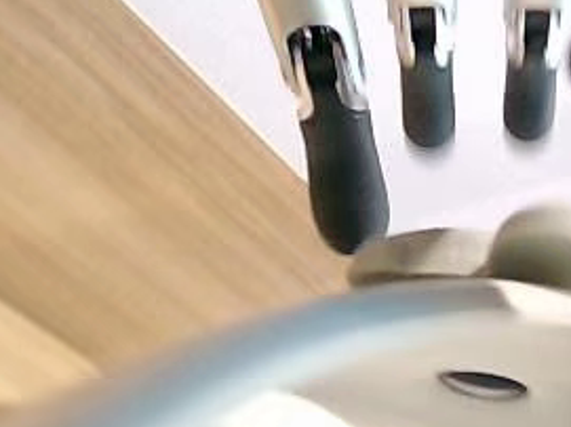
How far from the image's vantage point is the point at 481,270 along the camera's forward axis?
0.310 ft

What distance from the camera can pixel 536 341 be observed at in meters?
0.08

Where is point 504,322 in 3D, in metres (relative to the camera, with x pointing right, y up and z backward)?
(0.029, -0.015, -0.081)

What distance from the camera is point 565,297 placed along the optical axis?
0.08m

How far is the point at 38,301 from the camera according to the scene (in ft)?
0.48

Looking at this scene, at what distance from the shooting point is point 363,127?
5.59 inches

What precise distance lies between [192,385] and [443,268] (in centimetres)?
4.8

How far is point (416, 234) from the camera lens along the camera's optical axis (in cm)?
12.4

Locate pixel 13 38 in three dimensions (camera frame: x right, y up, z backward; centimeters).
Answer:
(-5.1, 3.4, -14.2)

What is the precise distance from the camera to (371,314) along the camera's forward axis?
0.292ft

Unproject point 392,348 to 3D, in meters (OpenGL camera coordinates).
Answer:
(0.015, -0.019, -0.089)

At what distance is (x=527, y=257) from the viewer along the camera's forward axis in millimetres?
85

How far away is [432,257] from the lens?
0.11 m
